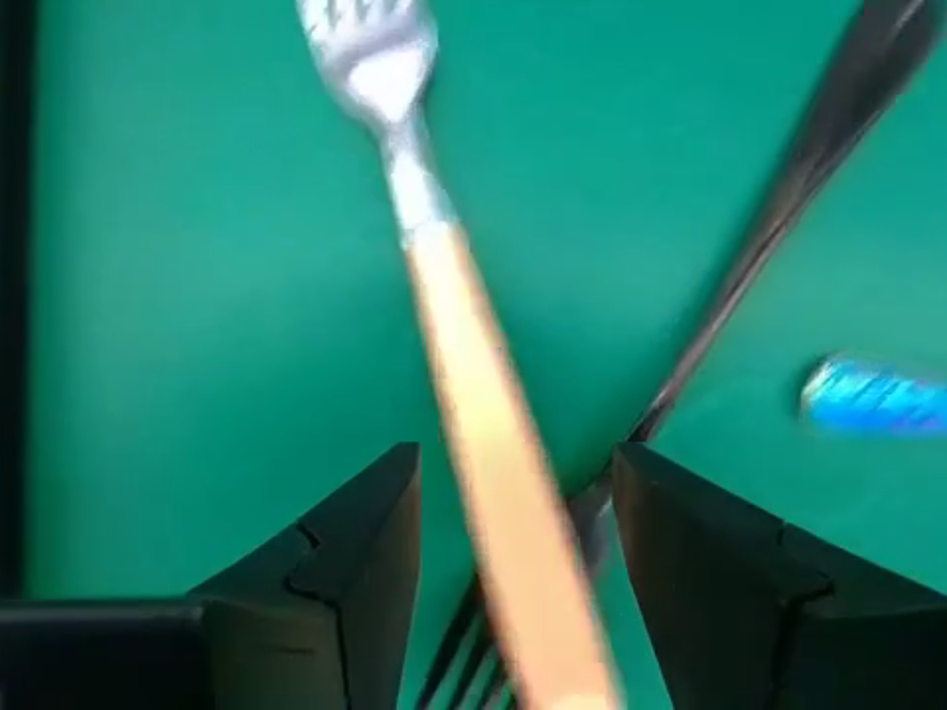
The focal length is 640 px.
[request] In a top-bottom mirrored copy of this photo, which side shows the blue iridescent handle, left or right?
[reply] Right.
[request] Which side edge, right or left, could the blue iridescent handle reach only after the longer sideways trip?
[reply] Left.
